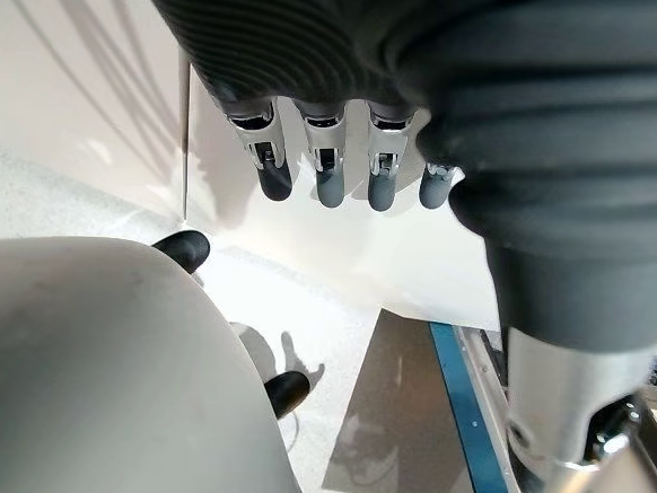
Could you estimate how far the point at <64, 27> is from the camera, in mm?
174 mm.

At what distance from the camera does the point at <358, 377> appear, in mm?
705 mm.

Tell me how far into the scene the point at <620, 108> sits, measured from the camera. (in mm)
41 mm.

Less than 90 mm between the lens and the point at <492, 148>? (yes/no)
Yes.

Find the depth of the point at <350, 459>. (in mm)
696 mm.

